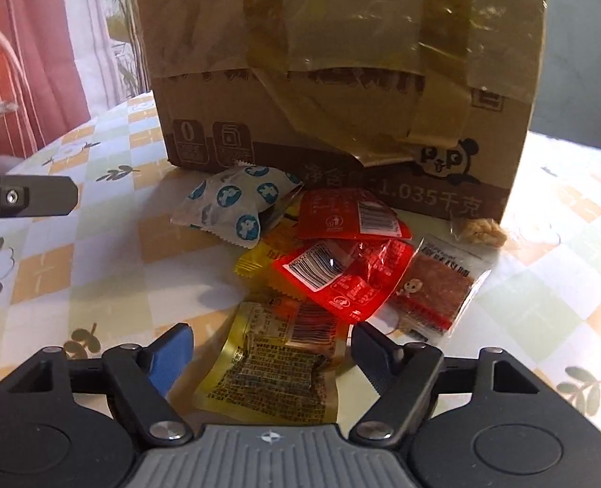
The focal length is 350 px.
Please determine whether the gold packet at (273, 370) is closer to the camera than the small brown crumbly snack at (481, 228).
yes

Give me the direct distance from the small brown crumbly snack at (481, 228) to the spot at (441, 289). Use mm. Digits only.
57

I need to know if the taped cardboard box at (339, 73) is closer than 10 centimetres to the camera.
no

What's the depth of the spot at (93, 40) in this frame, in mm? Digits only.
476

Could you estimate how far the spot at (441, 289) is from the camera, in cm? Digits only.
18.5

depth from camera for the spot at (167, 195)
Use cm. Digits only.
27.8

